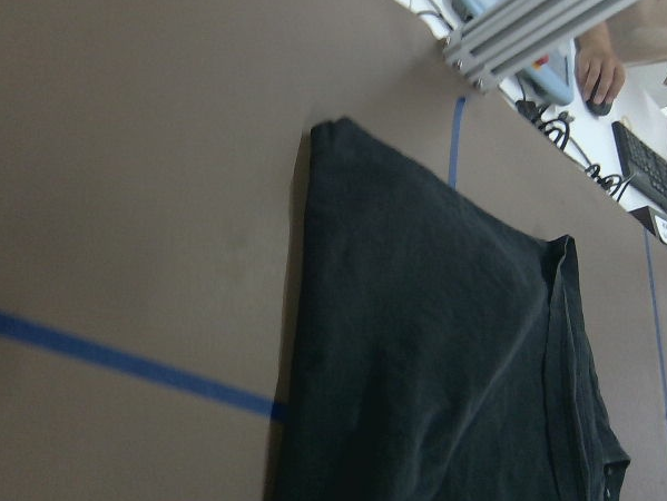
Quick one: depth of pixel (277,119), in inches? In camera coordinates, pixel (277,119) has a depth of 13.6 in.
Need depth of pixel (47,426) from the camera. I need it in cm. Looking through the camera, pixel (47,426) is about 21.4 cm away.
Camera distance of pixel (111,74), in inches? Seen from the camera, pixel (111,74) lies at a depth of 11.1 in.
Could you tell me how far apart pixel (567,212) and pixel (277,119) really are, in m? Pixel (567,212) and pixel (277,119) are 0.384 m apart.
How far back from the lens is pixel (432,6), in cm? Along the camera's viewing axis, pixel (432,6) is 74.9 cm out.
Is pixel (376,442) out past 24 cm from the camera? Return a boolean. True
